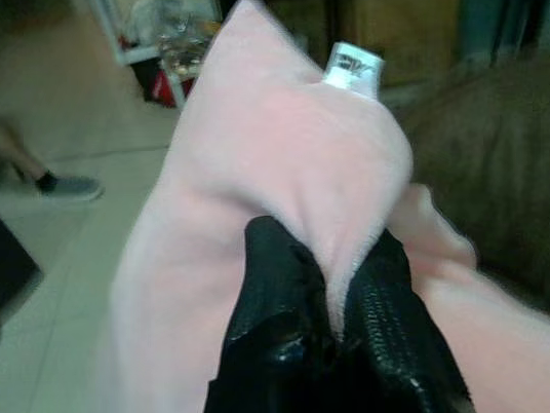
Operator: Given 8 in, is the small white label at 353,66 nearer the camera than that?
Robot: yes
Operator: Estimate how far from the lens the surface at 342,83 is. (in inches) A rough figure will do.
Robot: about 4 in
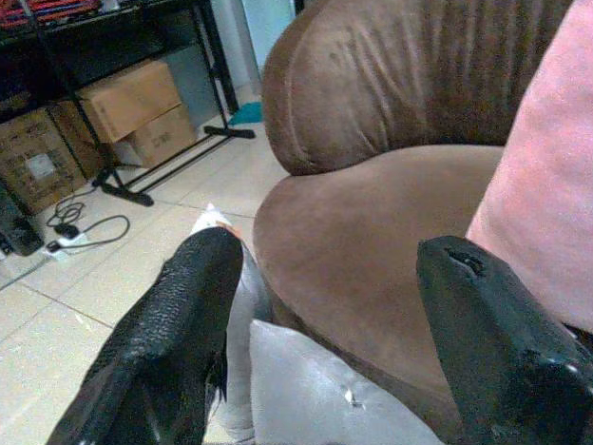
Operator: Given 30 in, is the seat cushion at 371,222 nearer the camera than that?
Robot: yes
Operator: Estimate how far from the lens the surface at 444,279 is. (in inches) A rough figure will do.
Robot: about 3 in
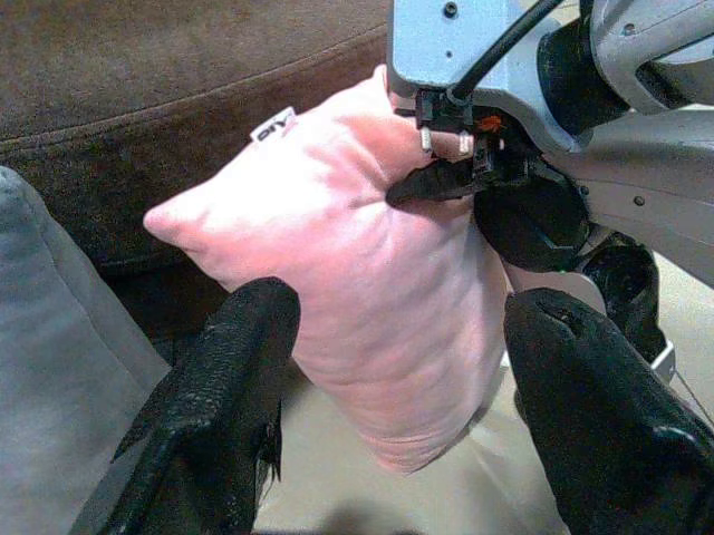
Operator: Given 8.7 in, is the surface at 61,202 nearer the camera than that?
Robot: no
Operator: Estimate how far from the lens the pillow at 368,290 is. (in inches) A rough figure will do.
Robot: about 12 in
